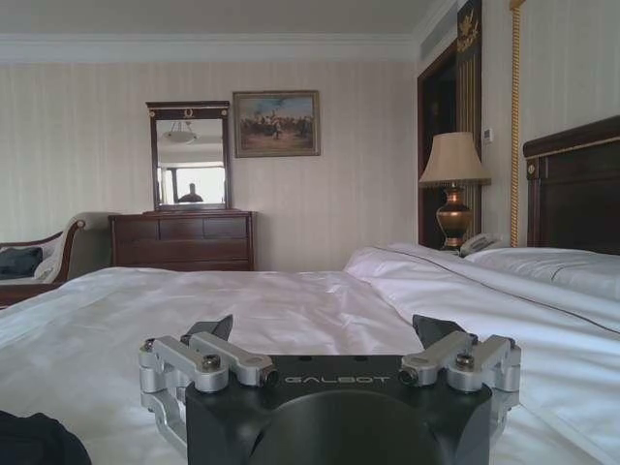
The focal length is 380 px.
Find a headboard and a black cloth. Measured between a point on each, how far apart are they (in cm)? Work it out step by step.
Headboard: pixel (573, 165), depth ≈ 159.7 cm
Black cloth: pixel (17, 262), depth ≈ 293.7 cm
Offset across the image ≈ 342.7 cm
Depth offset = 293.7 - 159.7 = 134.0 cm
Total distance = sqrt(offset across the image^2 + depth offset^2) = sqrt(342.7^2 + 134.0^2) = 368.0 cm
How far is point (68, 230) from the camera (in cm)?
274.7
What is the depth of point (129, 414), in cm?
50.0
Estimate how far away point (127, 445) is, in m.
0.440
